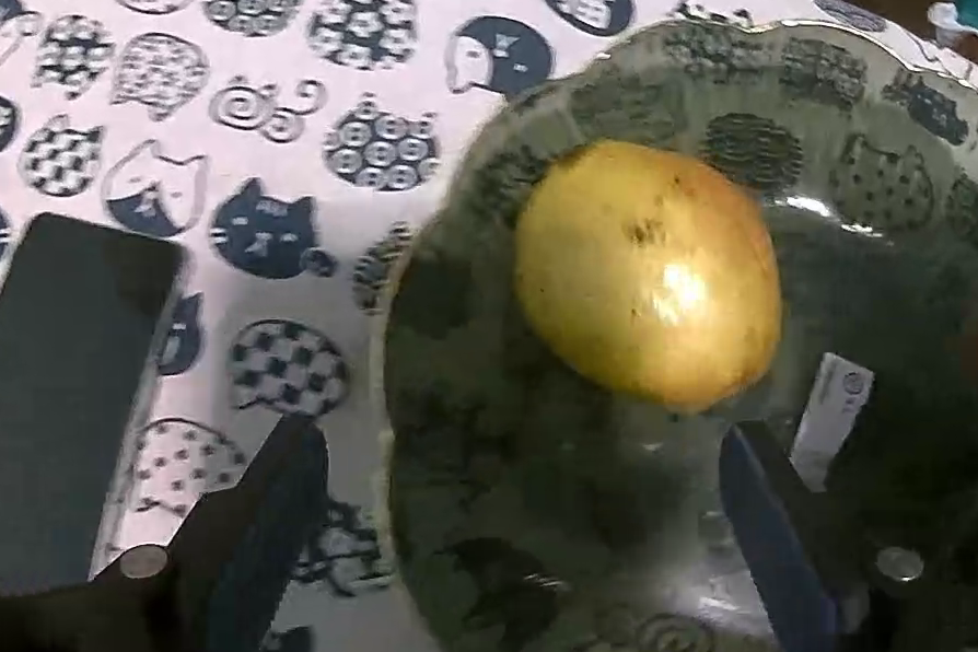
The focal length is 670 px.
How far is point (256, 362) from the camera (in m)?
0.206
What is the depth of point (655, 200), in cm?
16.5
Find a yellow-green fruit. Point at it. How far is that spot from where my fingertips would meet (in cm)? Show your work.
Where the fingertips would meet: pixel (516, 425), depth ≈ 13.1 cm
Yellow-green fruit: pixel (647, 269), depth ≈ 16.0 cm
Forward = object depth − fingertip depth = 16.0 − 13.1 = 2.9 cm
Right of the fingertips ≈ 3.1 cm
Down from the fingertips ≈ -3.0 cm
Total distance = √(forward² + right² + down²) = √(2.9² + 3.1² + (-3.0)²) = 5.2 cm
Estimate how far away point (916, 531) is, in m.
0.185
